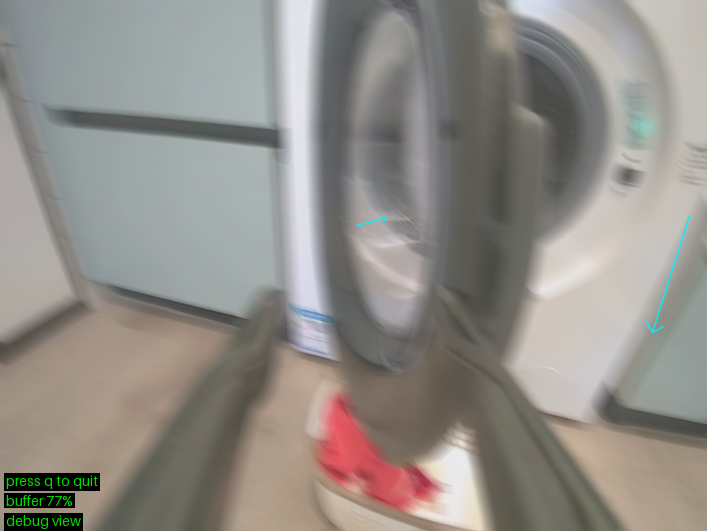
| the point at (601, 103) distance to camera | 43.6 cm |
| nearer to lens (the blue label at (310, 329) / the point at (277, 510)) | The point at (277, 510) |
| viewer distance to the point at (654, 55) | 38.7 cm |
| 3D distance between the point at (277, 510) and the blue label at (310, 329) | 32.2 cm |
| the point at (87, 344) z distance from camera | 88.2 cm |
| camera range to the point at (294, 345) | 87.6 cm |
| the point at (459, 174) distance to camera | 13.2 cm |
